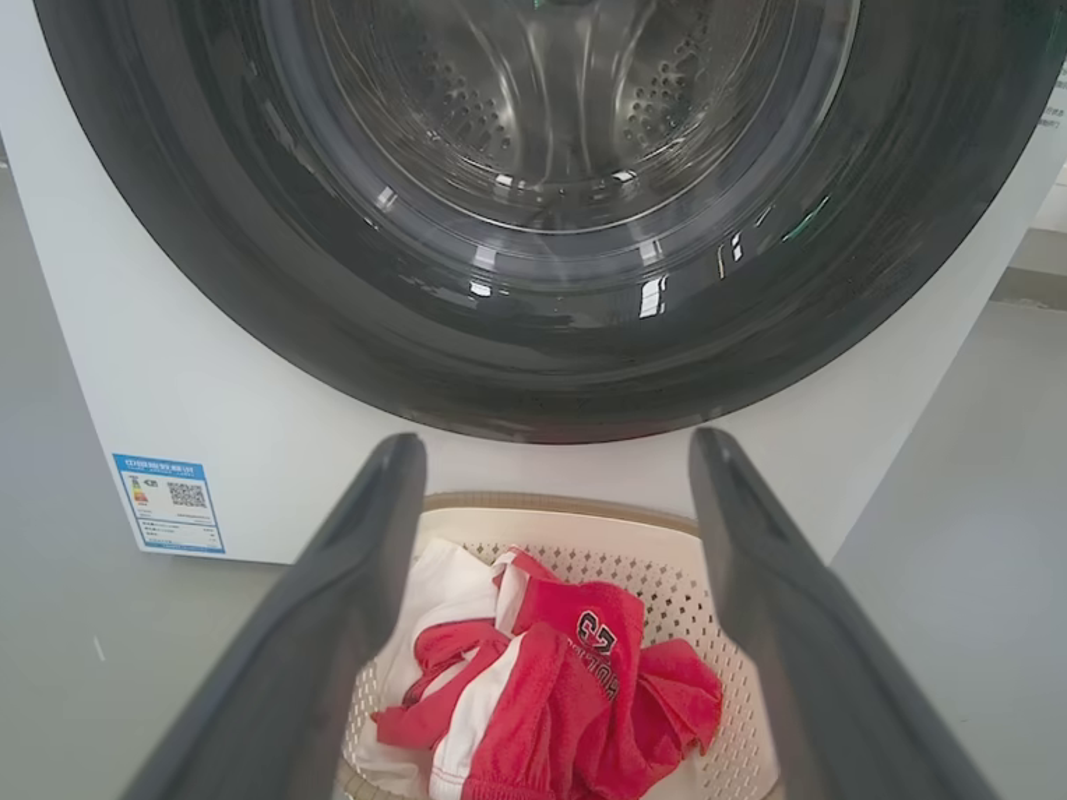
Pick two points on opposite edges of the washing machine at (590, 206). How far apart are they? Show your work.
True size ~ 55.6 cm
Opposite edges: (24, 206), (1035, 206)
Size in the image = 1035 - 24 = 1011 px
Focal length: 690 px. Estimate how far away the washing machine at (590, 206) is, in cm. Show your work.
Depth = focal length * true size / size in the image = 690 * 55.6 / 1011 = 37.9 cm
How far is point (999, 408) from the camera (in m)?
0.912
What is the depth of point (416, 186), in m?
0.395
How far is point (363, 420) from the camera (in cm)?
46.1
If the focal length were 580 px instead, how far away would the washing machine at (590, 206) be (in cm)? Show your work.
Depth = focal length * true size / size in the image = 580 * 55.6 / 1011 = 31.9 cm
